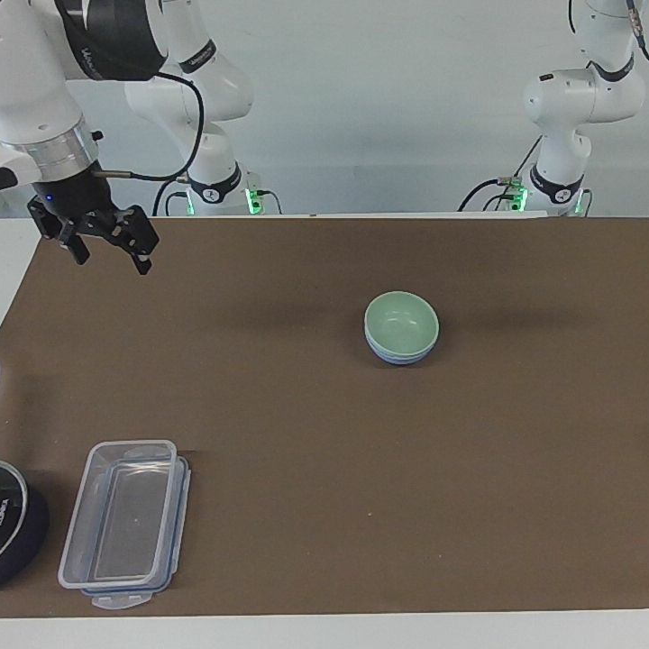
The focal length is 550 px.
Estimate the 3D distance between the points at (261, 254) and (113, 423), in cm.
44.2
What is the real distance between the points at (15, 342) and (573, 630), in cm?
106.5
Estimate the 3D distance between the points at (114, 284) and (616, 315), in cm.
101.1
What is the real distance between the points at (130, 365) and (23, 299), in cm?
28.8
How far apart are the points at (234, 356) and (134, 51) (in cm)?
57.5
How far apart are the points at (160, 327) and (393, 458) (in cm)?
51.6
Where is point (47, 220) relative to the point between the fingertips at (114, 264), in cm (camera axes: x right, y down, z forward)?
-5.8, -5.0, -5.3
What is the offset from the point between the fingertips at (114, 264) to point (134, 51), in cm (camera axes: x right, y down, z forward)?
10.8, -19.9, -17.9
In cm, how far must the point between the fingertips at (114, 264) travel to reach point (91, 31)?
29.7
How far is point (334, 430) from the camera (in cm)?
94.7
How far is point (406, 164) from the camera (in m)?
1.917
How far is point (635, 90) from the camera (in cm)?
111.4
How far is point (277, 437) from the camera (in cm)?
94.0
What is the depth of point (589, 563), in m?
0.830
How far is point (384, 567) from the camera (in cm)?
82.2
